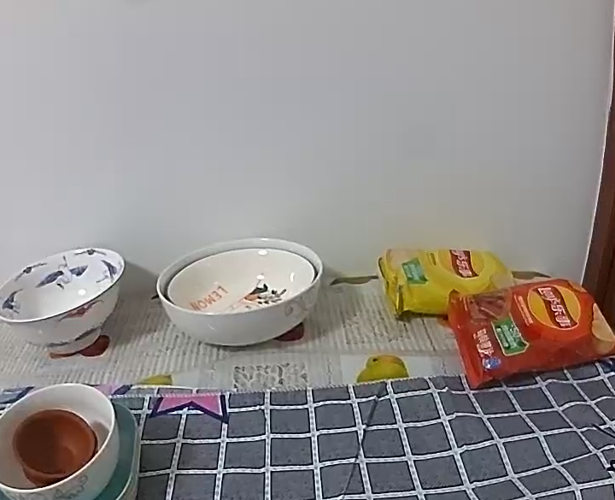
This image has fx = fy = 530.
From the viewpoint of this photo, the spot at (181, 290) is 64.2 cm away.
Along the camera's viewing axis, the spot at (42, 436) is 38.6 cm out.
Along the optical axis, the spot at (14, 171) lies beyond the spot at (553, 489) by 29.2 cm.
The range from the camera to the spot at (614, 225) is 69.9 cm.
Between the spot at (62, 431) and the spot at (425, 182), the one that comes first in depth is the spot at (62, 431).
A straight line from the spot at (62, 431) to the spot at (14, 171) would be 42.4 cm long.
